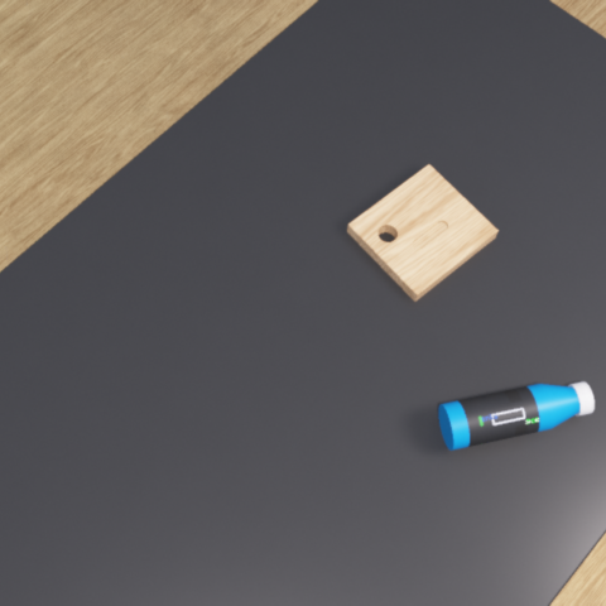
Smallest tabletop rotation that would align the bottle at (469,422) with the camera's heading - 73°
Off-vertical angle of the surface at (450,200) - 90°
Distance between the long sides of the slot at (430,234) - 1.2 cm
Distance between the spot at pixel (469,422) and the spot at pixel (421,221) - 22.3 cm
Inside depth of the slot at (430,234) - 0.4 cm
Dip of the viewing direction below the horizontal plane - 66°
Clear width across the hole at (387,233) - 2.0 cm
